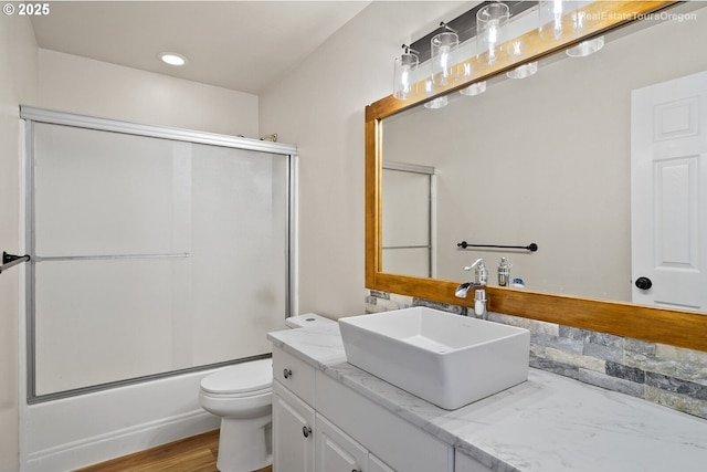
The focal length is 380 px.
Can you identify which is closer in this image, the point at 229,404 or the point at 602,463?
the point at 602,463

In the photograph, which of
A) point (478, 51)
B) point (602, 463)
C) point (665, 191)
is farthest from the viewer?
point (478, 51)

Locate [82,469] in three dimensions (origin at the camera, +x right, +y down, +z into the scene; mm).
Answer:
(-1483, 1275, 2057)

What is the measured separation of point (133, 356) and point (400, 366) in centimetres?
193

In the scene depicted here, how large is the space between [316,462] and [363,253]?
1020mm

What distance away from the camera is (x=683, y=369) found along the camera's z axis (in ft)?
3.05

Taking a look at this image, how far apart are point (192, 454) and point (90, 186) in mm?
1658

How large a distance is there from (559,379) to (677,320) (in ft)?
1.15

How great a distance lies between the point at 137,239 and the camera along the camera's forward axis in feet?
7.47

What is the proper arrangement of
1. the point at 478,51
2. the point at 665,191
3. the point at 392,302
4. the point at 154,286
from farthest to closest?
the point at 154,286 → the point at 392,302 → the point at 478,51 → the point at 665,191

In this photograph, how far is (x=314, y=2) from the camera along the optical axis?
1.99 metres

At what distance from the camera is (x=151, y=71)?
2.81 m

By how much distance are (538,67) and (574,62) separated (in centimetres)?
12

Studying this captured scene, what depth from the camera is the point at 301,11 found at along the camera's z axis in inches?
81.5

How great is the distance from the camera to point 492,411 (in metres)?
0.93

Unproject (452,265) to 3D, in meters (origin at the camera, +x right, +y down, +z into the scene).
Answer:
(0.40, 0.12, 1.52)

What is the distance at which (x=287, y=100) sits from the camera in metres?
2.84

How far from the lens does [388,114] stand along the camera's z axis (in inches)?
72.3

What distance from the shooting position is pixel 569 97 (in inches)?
46.3

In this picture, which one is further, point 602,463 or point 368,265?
point 368,265

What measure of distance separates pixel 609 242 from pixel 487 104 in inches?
25.8

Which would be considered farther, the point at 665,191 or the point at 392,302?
the point at 392,302

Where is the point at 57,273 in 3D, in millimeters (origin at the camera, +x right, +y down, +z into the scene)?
(-1608, 204, 2047)
